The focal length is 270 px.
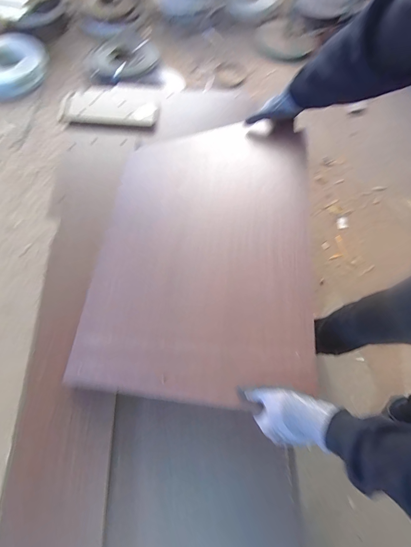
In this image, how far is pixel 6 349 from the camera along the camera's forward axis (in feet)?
3.638

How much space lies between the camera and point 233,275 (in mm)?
575

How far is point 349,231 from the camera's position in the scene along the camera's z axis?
136.2cm

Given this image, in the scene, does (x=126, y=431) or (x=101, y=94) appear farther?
(x=101, y=94)

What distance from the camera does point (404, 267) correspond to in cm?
127.4

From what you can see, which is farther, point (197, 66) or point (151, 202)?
point (197, 66)

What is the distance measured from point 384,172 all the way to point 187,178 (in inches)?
52.39

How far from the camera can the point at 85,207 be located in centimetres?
78.2

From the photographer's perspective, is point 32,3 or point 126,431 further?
point 32,3

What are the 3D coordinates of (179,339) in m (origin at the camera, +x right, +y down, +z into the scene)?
(-0.053, 0.136, 0.554)

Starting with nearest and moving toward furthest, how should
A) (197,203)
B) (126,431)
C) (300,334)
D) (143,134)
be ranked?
(300,334), (126,431), (197,203), (143,134)

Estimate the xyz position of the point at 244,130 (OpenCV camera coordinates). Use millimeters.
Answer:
(107, -387, 731)

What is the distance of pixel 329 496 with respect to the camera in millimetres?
1017

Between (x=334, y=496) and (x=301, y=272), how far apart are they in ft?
3.301

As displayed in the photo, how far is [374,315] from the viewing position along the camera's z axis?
60.7 cm

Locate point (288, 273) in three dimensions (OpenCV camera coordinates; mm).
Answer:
(169, 0, 548)

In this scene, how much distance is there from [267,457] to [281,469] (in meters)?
0.040

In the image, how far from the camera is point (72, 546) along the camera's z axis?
20.49 inches

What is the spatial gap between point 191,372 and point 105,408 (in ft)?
0.835

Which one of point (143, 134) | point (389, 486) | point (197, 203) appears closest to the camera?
point (389, 486)

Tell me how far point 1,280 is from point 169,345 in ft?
3.331

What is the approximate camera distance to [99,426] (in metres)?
0.600

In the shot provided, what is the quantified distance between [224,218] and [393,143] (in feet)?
4.866
